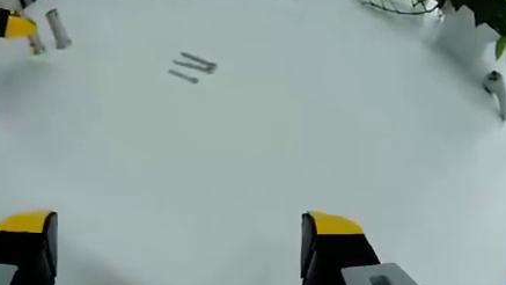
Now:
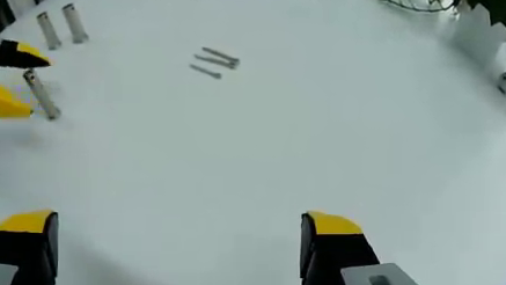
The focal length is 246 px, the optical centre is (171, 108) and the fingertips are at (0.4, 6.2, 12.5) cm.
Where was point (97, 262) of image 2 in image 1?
[91, 266]
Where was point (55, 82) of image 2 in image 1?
[39, 88]
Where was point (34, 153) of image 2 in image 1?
[19, 156]
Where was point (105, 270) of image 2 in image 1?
[100, 274]
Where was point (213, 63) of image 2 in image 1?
[191, 68]
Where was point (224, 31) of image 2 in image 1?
[205, 36]
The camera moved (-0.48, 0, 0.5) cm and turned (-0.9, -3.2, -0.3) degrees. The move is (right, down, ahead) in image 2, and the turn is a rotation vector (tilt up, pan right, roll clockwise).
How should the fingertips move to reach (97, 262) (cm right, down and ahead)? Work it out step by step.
Match in image 1: (91, 266)
Lens distortion: too large to triangulate
Depth by eye ≈ 14.1 cm
Right of the camera ≈ -5.1 cm
Down from the camera ≈ 10.7 cm
Offset = (right, down, depth) − fingertips = (-5.1, 10.7, 14.1) − (0.4, 6.2, 12.5) = (-5.5, 4.5, 1.6) cm
Is that point where the fingertips would close? no
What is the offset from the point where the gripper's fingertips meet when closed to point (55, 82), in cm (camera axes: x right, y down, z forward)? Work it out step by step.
Match in image 1: (39, 88)
Lens distortion: too large to triangulate
Depth by eye ≈ 29.8 cm
Right of the camera ≈ -15.4 cm
Down from the camera ≈ -3.4 cm
Offset = (right, down, depth) − fingertips = (-15.4, -3.4, 29.8) − (0.4, 6.2, 12.5) = (-15.8, -9.6, 17.3) cm
Is that point where the fingertips would close? no
